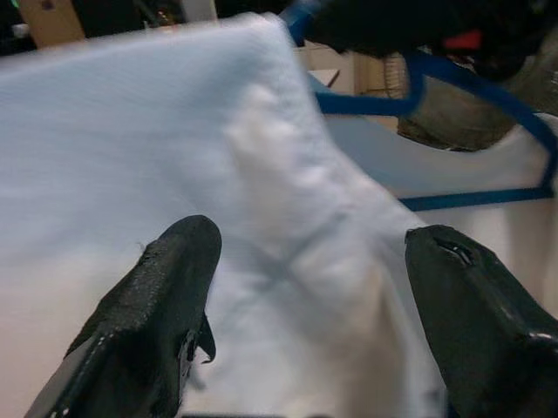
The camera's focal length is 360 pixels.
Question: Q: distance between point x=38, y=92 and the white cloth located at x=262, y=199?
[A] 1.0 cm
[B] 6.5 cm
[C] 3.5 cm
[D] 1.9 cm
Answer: B

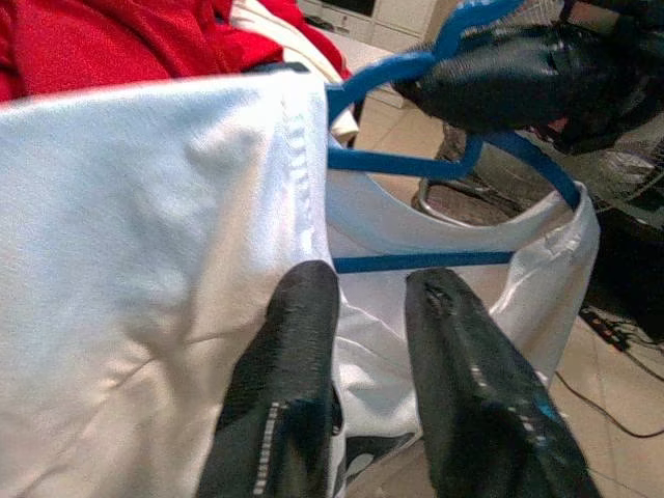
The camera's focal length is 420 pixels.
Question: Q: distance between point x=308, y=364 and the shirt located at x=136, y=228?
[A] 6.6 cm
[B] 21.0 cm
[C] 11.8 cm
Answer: A

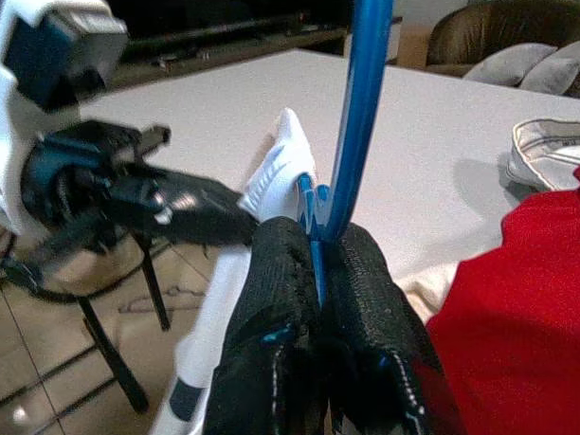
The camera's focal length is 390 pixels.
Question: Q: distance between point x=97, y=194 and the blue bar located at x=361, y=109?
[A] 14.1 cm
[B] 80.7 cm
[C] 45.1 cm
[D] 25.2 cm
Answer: A

